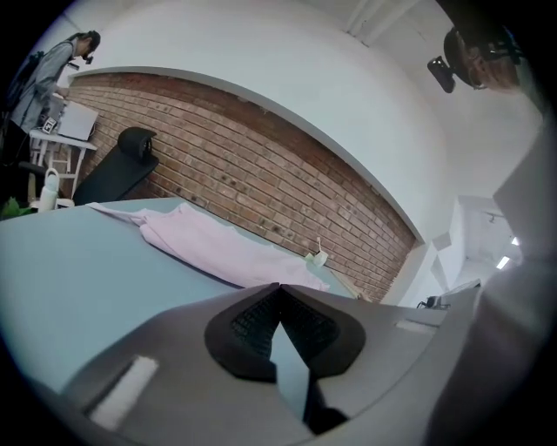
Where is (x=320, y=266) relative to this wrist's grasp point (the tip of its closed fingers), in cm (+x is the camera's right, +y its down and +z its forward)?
(27.5, 24.3, 69.3)

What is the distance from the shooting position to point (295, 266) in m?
0.521

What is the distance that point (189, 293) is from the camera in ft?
0.582

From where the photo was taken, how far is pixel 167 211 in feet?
1.323

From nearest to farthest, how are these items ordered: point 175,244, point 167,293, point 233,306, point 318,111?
point 233,306 < point 167,293 < point 175,244 < point 318,111

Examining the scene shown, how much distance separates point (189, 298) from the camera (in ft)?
0.552

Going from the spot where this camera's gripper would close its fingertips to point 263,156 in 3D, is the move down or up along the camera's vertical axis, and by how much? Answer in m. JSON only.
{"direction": "up", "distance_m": 0.420}

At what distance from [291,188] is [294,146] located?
25.2 centimetres

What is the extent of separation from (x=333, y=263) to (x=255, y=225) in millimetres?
632

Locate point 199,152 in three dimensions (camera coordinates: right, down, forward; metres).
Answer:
(-0.435, -0.391, 0.625)

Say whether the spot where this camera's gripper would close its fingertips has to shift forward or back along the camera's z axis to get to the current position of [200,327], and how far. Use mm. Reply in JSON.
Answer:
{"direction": "back", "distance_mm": 69}

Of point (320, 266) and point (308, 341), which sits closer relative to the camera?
point (308, 341)

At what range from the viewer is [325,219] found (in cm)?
82.2

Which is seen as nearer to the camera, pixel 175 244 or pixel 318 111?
pixel 175 244

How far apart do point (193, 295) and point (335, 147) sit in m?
0.864

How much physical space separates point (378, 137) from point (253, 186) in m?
0.861

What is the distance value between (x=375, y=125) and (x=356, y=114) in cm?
16.5

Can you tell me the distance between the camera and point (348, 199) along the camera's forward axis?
829 millimetres

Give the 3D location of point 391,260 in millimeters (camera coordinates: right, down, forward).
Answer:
(1140, 396, 1040)

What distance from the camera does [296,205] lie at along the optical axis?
77.3cm

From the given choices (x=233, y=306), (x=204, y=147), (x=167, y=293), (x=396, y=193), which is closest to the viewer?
(x=233, y=306)

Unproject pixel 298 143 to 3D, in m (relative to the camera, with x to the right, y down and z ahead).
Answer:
(0.124, -0.466, 0.709)

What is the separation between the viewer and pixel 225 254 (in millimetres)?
339

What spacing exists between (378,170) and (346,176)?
20.7 cm

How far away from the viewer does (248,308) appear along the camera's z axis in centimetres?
6.1

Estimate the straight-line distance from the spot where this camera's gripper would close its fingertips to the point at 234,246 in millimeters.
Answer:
340

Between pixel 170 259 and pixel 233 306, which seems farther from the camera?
pixel 170 259
